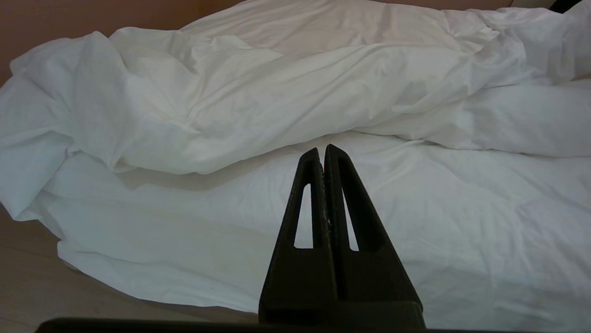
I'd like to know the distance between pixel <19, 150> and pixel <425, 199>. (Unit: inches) 27.6 inches
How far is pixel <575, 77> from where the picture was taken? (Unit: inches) 25.2 inches
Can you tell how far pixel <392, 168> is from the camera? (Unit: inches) 21.8 inches
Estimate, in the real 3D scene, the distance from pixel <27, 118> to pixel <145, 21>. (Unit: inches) 64.5 inches
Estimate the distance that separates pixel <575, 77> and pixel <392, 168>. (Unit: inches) 18.6 inches
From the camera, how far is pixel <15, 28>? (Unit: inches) 47.8 inches
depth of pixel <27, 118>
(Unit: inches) 21.2 inches
